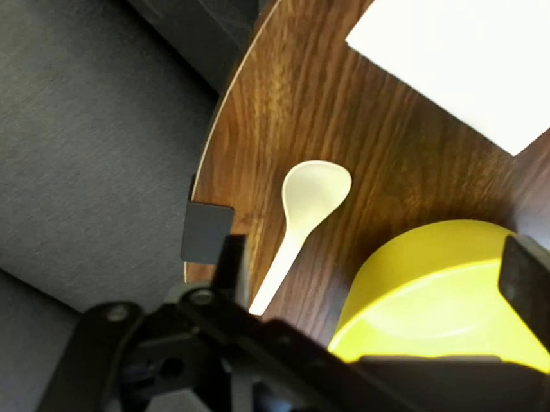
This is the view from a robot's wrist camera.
Query: What is the distance between the camera and pixel x=414, y=181?
Result: approx. 10.9in
Query: What is the distance between the camera and pixel x=302, y=366?
Result: approx. 3.3in
Query: What is the distance between the camera and pixel x=509, y=375?
Result: approx. 3.6in
